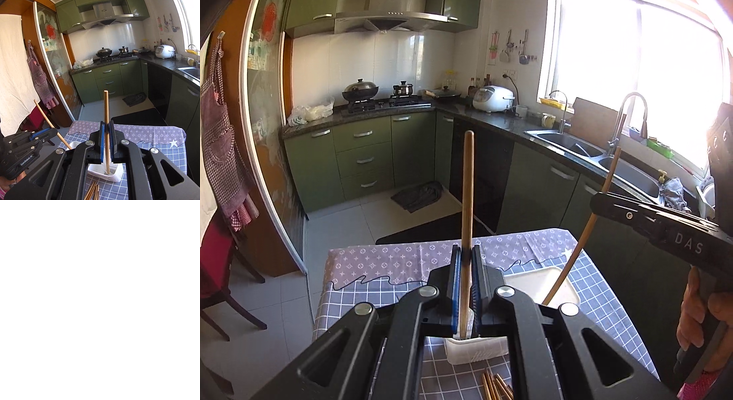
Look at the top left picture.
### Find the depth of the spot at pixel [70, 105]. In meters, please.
1.47

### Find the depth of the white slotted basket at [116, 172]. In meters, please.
0.15

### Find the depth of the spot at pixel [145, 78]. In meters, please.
1.48

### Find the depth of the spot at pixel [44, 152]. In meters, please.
1.21

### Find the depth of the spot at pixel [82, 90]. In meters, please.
1.81

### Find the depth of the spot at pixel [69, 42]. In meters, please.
1.72

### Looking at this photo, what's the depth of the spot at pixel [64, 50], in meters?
1.53

